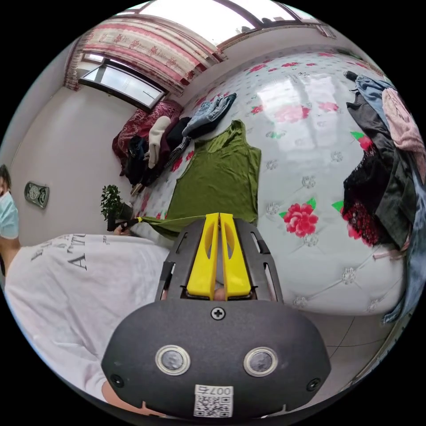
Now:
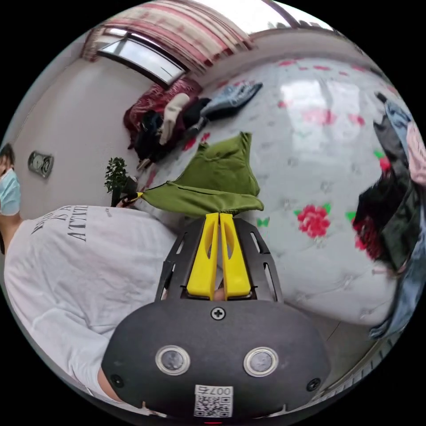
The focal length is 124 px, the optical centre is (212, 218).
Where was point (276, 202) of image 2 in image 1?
[262, 208]
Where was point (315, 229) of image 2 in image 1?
[303, 228]
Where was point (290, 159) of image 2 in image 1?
[269, 163]
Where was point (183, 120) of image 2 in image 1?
[167, 142]
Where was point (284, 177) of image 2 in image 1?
[265, 182]
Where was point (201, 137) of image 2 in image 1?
[186, 156]
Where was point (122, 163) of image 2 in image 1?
[115, 190]
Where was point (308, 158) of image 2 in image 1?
[286, 157]
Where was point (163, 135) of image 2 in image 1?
[150, 158]
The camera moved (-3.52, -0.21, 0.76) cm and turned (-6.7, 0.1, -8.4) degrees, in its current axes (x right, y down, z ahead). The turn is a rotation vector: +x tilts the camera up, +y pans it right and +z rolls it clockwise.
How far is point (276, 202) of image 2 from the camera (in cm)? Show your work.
In image 1: (262, 208)
Lens distortion: too large to triangulate
Estimated depth ≈ 29.2 cm
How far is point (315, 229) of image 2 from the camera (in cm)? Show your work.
In image 1: (303, 228)
Lens distortion: too large to triangulate
Estimated depth ≈ 21.6 cm
